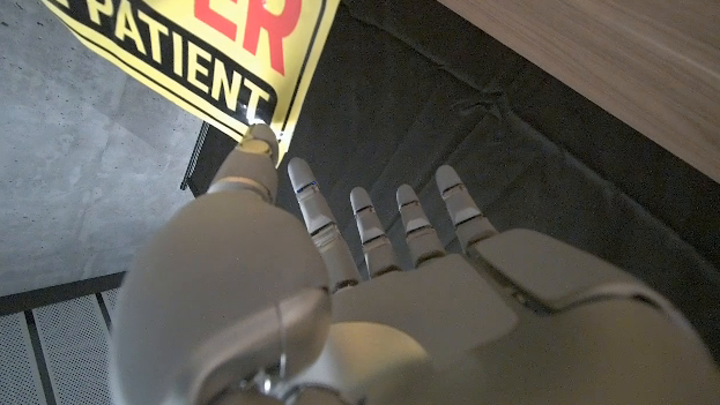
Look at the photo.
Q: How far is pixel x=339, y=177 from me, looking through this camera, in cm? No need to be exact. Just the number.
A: 62
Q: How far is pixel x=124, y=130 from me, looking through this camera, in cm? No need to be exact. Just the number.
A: 84
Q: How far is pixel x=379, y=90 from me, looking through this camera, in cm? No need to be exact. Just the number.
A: 57
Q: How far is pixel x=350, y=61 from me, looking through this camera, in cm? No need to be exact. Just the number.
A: 61
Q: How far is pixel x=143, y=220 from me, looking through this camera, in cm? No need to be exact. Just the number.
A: 111
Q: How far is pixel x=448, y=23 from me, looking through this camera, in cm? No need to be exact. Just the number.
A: 50
